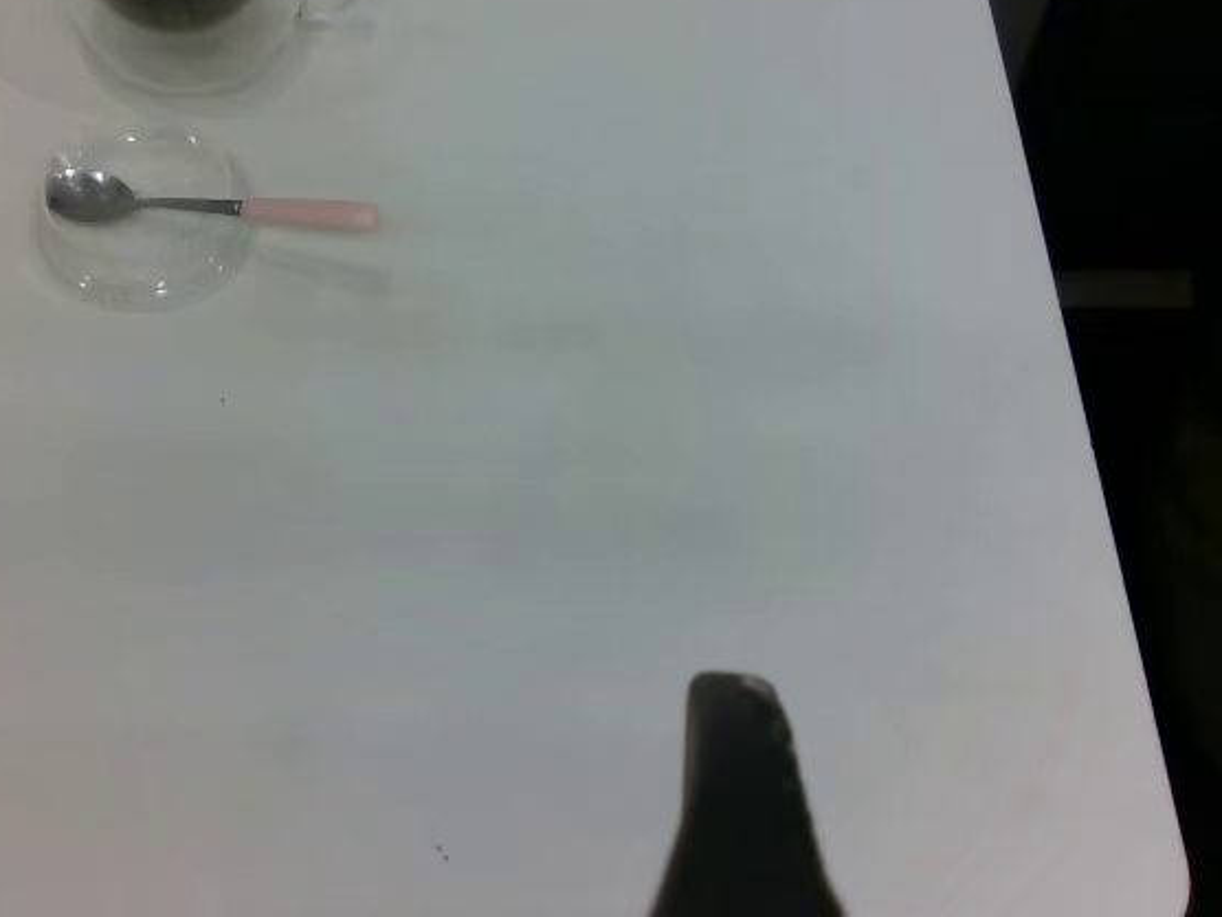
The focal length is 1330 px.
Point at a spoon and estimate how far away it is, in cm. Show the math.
Location: (91, 196)
Edges: (46, 194), (373, 205)
Size in pixels = sqrt((373 - 46)^2 + (205 - 194)^2) = 327 px
True size ≈ 13.3 cm
Depth = focal length * true size / size in pixels = 1330 * 13.3 / 327 = 54.1 cm
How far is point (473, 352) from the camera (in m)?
0.528
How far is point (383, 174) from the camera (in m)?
0.566
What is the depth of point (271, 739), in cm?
45.2
